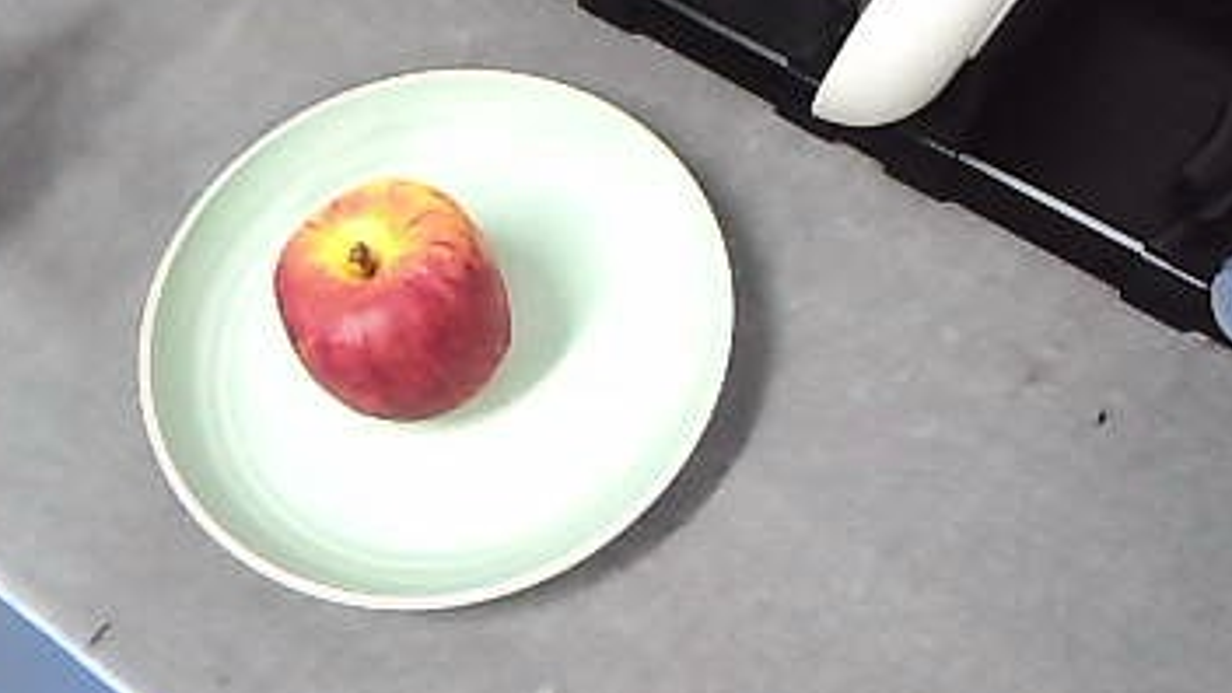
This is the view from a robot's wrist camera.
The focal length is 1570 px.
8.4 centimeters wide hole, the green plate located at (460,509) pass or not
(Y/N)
N
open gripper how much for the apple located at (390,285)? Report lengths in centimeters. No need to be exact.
7 centimeters
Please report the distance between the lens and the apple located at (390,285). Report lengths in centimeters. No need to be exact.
48 centimeters
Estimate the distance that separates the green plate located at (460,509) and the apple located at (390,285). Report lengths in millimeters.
82 millimeters
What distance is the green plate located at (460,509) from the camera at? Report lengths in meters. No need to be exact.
0.52 meters
